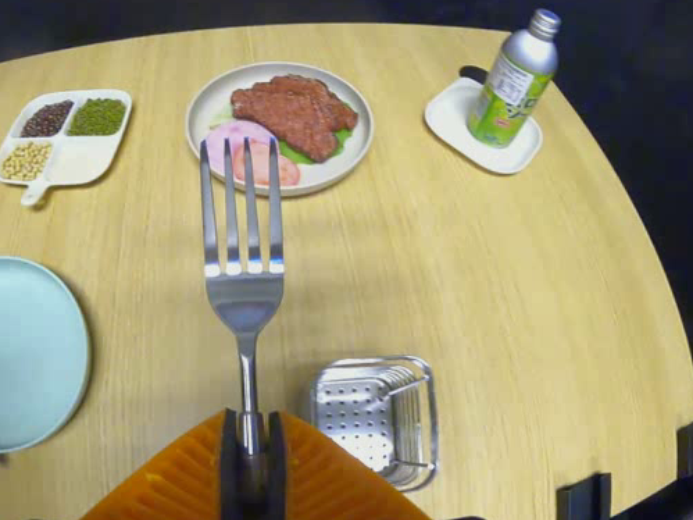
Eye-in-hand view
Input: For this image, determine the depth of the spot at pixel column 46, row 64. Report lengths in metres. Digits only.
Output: 0.545
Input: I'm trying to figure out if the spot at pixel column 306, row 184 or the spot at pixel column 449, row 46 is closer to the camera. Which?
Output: spot at pixel column 306, row 184
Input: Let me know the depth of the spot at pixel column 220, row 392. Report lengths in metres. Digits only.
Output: 0.367
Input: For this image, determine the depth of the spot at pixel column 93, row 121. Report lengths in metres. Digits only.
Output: 0.480
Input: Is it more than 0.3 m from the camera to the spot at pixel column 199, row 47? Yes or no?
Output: Yes.
